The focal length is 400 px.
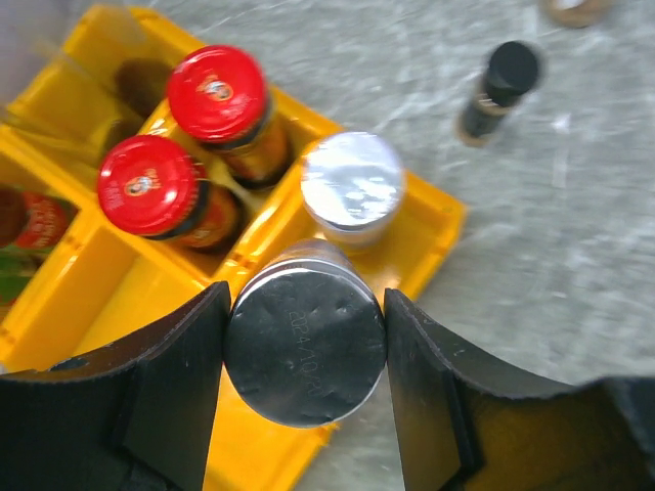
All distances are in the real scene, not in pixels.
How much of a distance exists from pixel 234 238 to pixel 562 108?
332 millimetres

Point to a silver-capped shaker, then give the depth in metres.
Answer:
(305, 343), 0.131 metres

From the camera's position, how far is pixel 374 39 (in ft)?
1.318

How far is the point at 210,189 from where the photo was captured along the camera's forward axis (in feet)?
0.929

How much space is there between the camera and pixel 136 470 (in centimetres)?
7.4

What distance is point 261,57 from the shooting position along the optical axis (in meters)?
0.409

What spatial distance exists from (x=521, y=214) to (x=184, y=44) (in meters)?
0.351

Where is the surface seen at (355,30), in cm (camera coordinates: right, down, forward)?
(3.0, -22.2, 40.4)

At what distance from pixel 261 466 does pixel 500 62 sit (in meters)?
0.380

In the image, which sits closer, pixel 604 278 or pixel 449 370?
pixel 449 370

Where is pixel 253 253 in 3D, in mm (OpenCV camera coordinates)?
(-55, 4, 301)

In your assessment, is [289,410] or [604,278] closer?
[289,410]

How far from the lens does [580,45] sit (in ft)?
1.262

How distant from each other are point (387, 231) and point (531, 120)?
0.176 metres

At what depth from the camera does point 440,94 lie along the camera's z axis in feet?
1.275

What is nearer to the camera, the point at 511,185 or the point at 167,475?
the point at 167,475

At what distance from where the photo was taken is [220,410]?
36.2 cm

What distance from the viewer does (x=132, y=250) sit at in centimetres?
36.7
